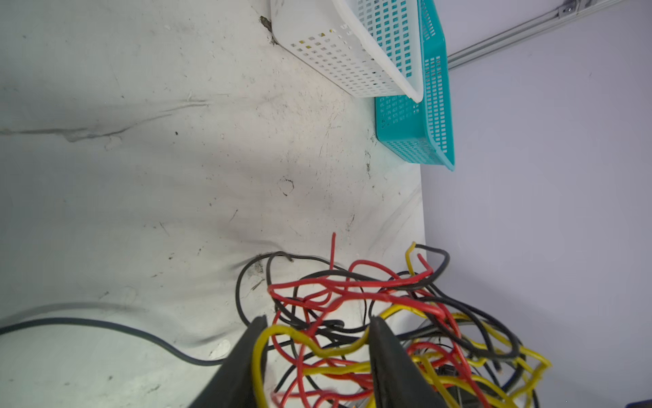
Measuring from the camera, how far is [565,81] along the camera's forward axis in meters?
0.570

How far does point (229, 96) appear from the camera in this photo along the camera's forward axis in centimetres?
21.6

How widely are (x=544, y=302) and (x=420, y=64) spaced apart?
0.622 meters

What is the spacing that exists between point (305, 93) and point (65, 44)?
0.219 metres

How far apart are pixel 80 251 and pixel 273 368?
0.600 ft

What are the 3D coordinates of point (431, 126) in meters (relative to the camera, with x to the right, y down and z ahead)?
(0.290, -0.182, 0.598)

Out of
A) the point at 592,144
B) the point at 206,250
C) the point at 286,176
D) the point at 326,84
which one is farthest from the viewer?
the point at 592,144

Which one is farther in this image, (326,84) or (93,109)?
(326,84)

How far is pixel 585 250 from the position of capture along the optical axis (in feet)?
1.737

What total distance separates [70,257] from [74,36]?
0.123 meters

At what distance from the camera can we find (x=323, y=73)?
1.055ft

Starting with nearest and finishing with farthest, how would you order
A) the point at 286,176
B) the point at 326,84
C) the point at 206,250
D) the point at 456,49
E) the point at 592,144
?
the point at 206,250, the point at 286,176, the point at 326,84, the point at 592,144, the point at 456,49

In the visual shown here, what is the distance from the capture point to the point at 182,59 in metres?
0.186

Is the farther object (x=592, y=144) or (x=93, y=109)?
(x=592, y=144)

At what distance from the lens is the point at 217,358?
18.7cm

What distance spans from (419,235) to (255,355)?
0.631 m

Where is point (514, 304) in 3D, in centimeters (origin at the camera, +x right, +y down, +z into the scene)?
(51.0, 25.4, 60.2)

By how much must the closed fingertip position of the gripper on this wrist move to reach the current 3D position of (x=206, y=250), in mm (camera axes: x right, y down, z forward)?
(-92, -13, 94)

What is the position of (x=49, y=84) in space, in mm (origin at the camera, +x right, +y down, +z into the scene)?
(-152, -61, 129)

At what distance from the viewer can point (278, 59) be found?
27.0 cm

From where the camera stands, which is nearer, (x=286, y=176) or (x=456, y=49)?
(x=286, y=176)

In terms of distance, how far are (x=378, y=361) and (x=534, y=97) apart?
817mm

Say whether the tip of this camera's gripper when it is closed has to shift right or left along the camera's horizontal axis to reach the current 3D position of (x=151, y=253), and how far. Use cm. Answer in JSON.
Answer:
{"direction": "left", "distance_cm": 11.5}

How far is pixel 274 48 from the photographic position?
0.267 meters

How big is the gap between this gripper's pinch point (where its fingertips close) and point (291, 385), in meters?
0.189

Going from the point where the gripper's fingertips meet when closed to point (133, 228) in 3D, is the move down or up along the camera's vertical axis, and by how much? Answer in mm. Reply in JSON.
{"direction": "up", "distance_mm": 34}

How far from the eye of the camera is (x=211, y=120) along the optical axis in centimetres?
20.0
